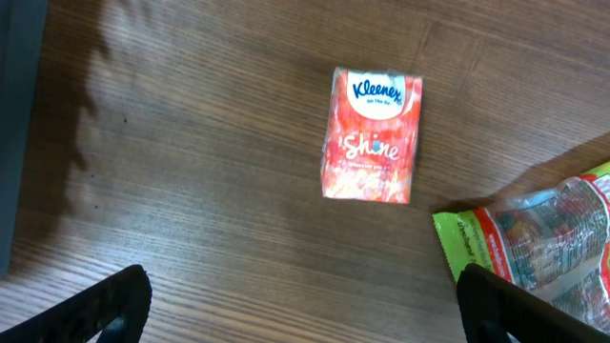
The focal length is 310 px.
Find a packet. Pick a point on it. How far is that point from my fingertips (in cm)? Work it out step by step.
Where the fingertips would meet: at (302, 281), depth ≈ 9.5 cm
Packet: at (369, 148), depth ≈ 17.6 cm
Ahead = object depth − fingertip depth = 17.6 − 9.5 = 8.1 cm
Right of the fingertips ≈ 3.7 cm
Down from the fingertips ≈ -4.7 cm
Distance = √(ahead² + right² + down²) = √(8.1² + 3.7² + (-4.7)²) = 10.1 cm
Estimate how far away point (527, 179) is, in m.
0.22
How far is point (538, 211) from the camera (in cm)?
21.5
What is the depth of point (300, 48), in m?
0.19
